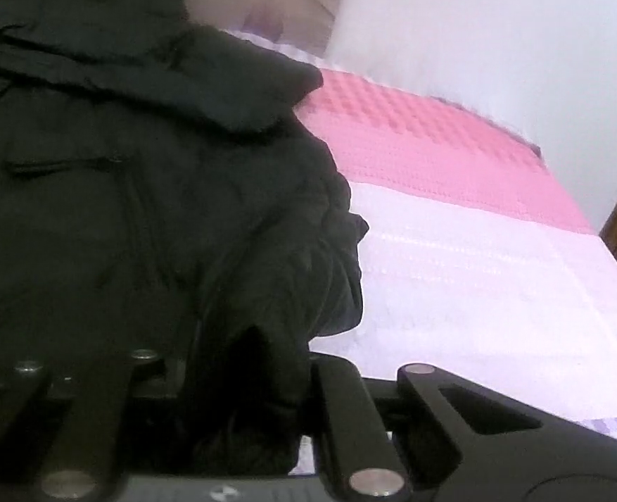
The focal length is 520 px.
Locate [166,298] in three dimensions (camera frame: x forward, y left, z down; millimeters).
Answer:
(234, 65, 22)

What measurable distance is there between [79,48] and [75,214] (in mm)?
207

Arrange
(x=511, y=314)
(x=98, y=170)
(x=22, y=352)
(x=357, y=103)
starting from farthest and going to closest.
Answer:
1. (x=357, y=103)
2. (x=511, y=314)
3. (x=98, y=170)
4. (x=22, y=352)

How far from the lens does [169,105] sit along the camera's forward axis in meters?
0.37

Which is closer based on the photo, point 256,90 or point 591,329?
point 591,329

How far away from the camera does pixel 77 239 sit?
0.24 meters

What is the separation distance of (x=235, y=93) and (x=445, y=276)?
0.720ft

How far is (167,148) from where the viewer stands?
35.3 cm

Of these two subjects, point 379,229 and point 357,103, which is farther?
point 357,103

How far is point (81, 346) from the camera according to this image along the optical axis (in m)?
0.20

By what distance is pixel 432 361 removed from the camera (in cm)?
28.5

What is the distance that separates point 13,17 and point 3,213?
249 mm

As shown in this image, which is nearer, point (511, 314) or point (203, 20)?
point (511, 314)

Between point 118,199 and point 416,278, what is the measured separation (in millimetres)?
197

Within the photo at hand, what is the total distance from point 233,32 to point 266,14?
54 millimetres

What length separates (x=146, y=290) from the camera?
23.4cm

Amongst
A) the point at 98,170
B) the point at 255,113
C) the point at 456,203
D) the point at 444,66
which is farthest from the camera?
the point at 444,66

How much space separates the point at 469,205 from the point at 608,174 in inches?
22.63

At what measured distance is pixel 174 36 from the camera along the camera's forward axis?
18.27 inches

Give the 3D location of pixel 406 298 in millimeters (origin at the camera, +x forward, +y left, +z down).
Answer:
(327, -62, 30)

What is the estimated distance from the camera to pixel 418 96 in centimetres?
72.3

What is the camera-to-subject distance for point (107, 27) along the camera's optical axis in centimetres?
41.8

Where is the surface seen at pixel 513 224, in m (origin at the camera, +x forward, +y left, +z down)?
(0.471, -0.195, -0.022)
